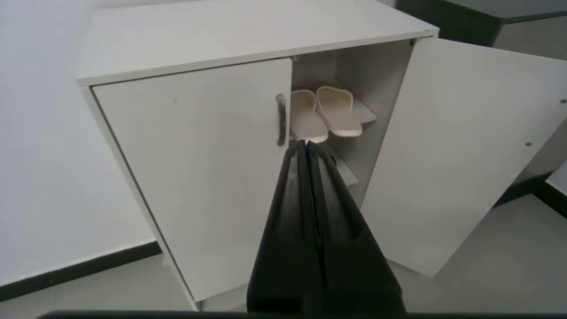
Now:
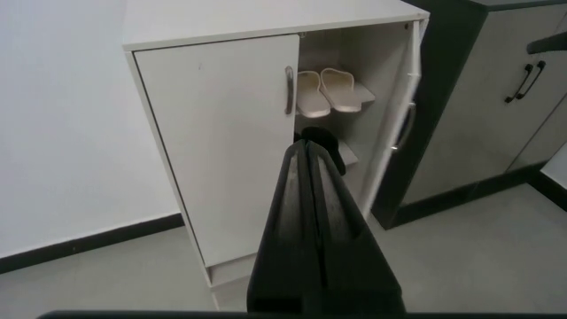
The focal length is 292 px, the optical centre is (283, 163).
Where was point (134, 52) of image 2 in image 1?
[92, 87]
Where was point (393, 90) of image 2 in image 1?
[397, 111]
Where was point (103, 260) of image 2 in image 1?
[83, 291]
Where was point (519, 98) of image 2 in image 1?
hidden
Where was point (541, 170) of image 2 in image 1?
[546, 180]
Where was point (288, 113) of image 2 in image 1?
[281, 144]
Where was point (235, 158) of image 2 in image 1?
[221, 193]
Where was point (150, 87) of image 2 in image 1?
[115, 124]
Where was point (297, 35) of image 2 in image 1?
[289, 58]
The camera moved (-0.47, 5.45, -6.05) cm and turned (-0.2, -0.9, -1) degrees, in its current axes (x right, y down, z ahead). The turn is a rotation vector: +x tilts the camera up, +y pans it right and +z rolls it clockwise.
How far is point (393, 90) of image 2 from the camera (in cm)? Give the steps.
Match in image 1: (397, 111)
Lens distortion: small
With the camera's turn undone = (397, 111) rotated by (0.2, 0.9, 1) degrees = (403, 112)
Shift in y = 112 - 90 = 22 px
Pixels from centre = 112 - 163 = -51 px
Depth = (focal length · move down - pixels from centre · move ahead) / shift = (292 · 5.45 - (-51) · (-6.05)) / 22 = (1591.4 - 308.55) / 22 = 1282.85 / 22 = 58.3 cm
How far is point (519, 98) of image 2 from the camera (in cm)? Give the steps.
Match in image 1: hidden, so can't triangulate
Depth by eye ≈ 73.2 cm
